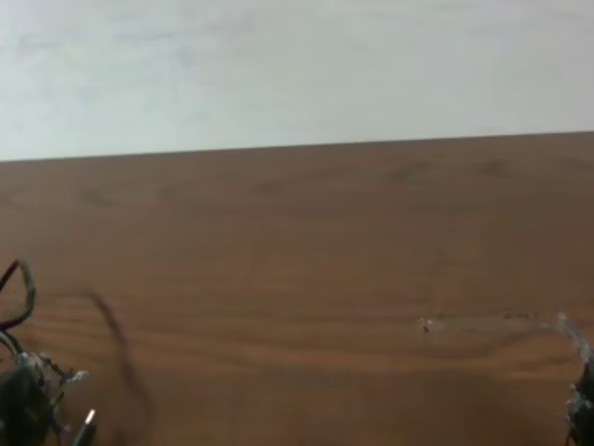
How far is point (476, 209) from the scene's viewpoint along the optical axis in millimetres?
467

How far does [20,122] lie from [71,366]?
434 mm

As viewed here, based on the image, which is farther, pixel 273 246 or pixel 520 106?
pixel 520 106

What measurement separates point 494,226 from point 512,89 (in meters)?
0.201

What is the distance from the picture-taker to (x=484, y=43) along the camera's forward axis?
0.546 m

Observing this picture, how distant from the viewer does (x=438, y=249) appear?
16.67 inches

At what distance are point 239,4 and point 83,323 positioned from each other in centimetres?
36.1

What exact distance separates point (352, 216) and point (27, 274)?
288mm

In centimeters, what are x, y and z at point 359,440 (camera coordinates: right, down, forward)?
(3.3, 11.6, 28.5)

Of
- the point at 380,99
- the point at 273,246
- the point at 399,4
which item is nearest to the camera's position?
the point at 273,246

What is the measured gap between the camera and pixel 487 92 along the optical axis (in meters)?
0.570

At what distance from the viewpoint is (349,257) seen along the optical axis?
428 millimetres

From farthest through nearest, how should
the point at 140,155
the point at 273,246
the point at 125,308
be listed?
the point at 140,155 → the point at 273,246 → the point at 125,308

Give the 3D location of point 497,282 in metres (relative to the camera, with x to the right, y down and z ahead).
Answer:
(0.144, 0.042, 0.382)

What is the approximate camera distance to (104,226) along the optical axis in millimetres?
517

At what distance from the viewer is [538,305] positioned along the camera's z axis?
0.355 metres

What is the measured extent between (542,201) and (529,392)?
22.0cm

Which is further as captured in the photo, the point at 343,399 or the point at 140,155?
the point at 140,155

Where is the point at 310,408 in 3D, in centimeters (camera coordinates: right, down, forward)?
(0.8, 10.6, 30.5)

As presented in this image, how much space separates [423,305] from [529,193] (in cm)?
18.3

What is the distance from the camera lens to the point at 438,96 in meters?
0.580

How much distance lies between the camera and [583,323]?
337mm

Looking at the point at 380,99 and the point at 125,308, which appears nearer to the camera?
the point at 125,308
